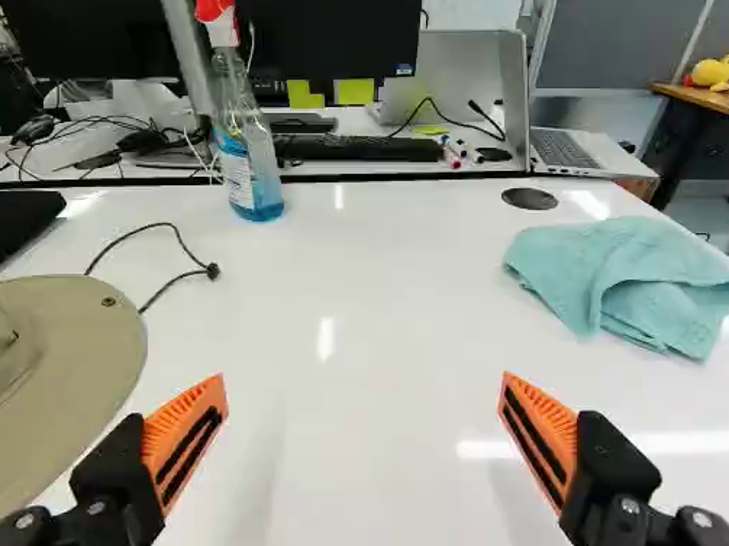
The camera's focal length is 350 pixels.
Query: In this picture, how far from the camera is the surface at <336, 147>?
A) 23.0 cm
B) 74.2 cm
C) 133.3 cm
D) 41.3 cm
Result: B
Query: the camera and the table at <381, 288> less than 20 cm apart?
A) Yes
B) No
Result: B
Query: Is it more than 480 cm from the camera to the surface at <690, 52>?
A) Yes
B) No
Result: B
